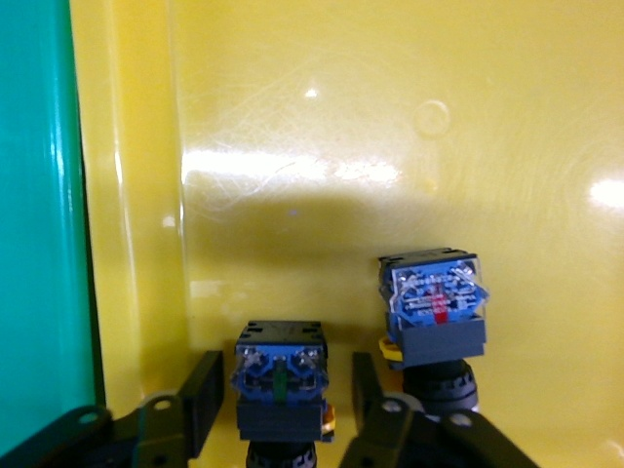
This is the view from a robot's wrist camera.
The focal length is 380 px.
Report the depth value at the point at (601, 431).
About 17.7cm
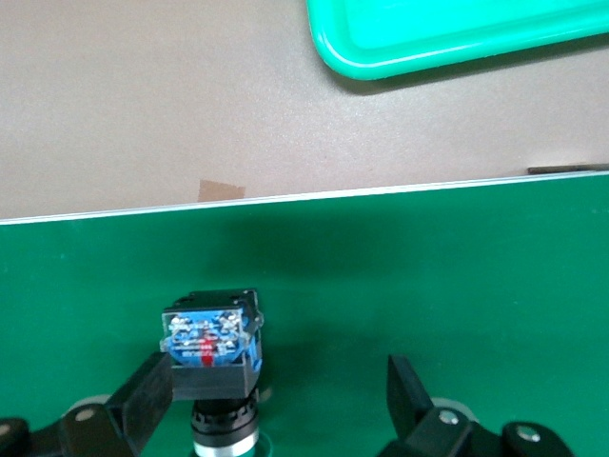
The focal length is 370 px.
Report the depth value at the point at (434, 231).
About 16.0cm
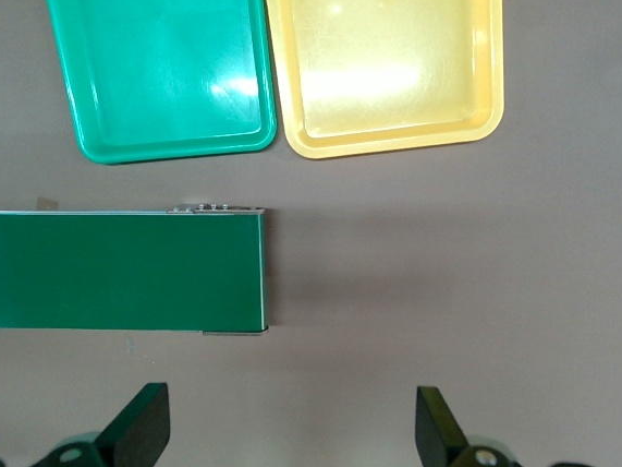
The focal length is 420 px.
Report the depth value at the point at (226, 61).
About 52.9cm
